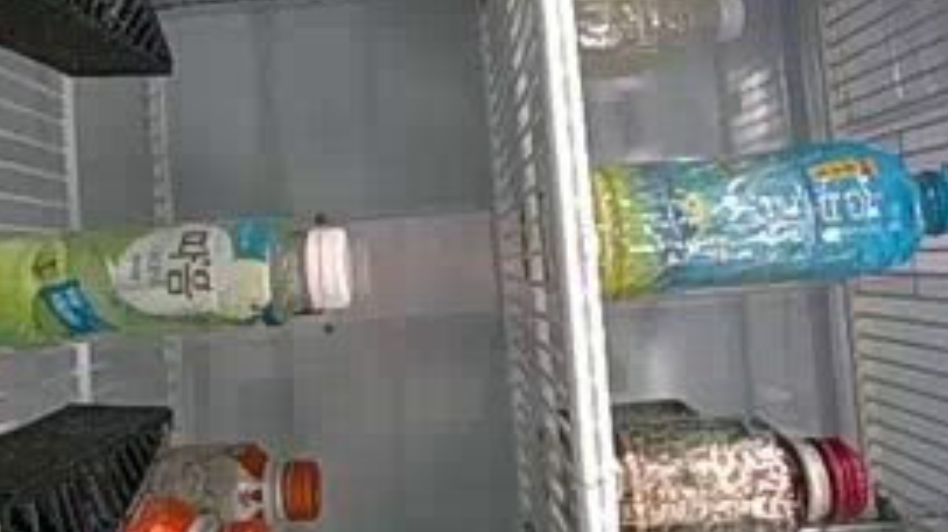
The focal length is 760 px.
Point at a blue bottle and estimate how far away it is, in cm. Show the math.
Position in the image: (820, 211)
Edge pixels: (790, 152), (802, 278)
Apparent size = √((802 − 790)² + (278 − 152)²) = 127 px
Real size ≈ 5.8 cm
Depth = focal length × real size / apparent size = 760 × 5.8 / 127 = 34.7 cm
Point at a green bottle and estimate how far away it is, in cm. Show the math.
Position in the image: (190, 278)
Edge pixels: (152, 229), (161, 334)
Apparent size = √((161 − 152)² + (334 − 229)²) = 105 px
Real size ≈ 5.0 cm
Depth = focal length × real size / apparent size = 760 × 5.0 / 105 = 36.2 cm
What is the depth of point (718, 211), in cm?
33.9
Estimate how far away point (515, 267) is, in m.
0.554
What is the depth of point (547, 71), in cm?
29.5
